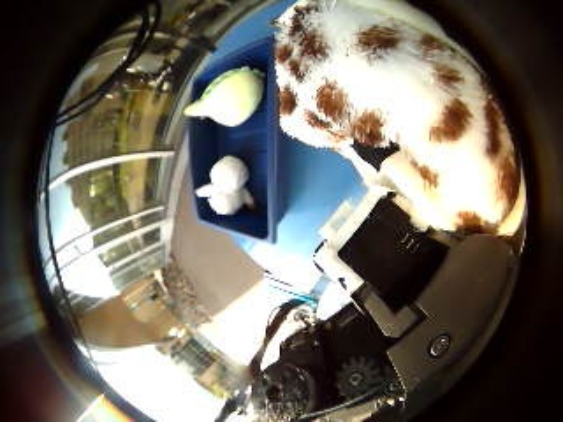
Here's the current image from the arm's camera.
Which is at less depth: the point at (194, 303) or the point at (319, 176)?

The point at (319, 176).

Determine the distance from the point at (234, 204) to the point at (194, 303).

17.2 ft.

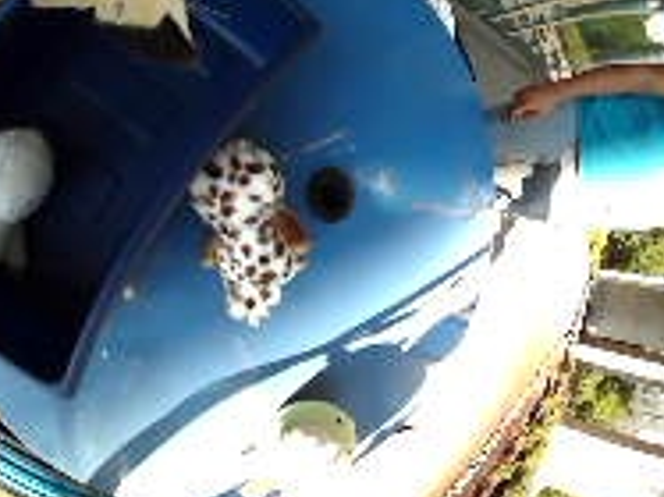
Which is at less depth: the point at (399, 154) or the point at (186, 406)?

The point at (186, 406).

Determine the distance from the point at (403, 179) to the point at (367, 484).

8.4 ft.

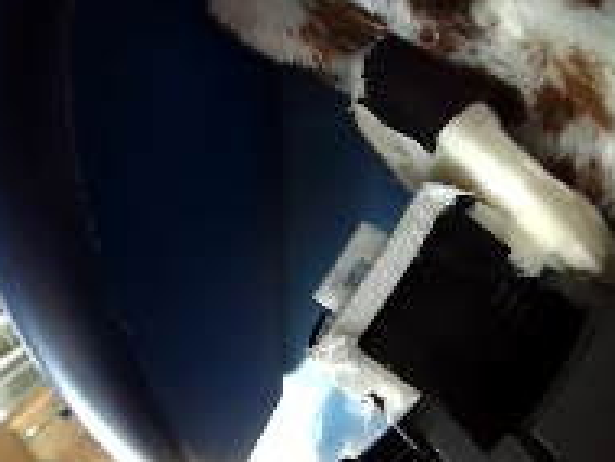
Which is at less depth: the point at (232, 118) or the point at (291, 167)?

The point at (232, 118).

Determine the distance from the point at (300, 405) to the point at (336, 183).

0.5 ft.

